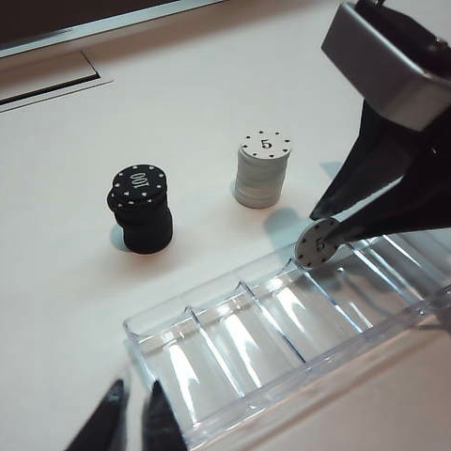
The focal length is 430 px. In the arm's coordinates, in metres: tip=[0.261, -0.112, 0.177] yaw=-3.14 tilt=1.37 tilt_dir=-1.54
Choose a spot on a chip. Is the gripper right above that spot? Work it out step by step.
Chip: at (319, 247)
Spot straight below the gripper: below the image
Offset right in the image ≈ 0.085 m
Offset up in the image ≈ 0.160 m
Image right, in the arm's axes = (cos(yaw), sin(yaw)) = (cos(-3.14), sin(-3.14)) = (-1.000, -0.002)
Image up, in the arm's axes = (-sin(yaw), cos(yaw)) = (0.002, -1.000)
Move = offset right × image right + offset up × image up = 0.085 × (-1.000, -0.002) + 0.160 × (0.002, -1.000) = (-0.085, -0.160) m
Target = tip + move = (0.261, -0.112) + (-0.085, -0.160) = (0.176, -0.272) m
Length of the move = √((-0.085)² + (-0.160)²) = 0.181 m
Lined up (within 0.02 m)? 0.181 ≥ 0.02, so no
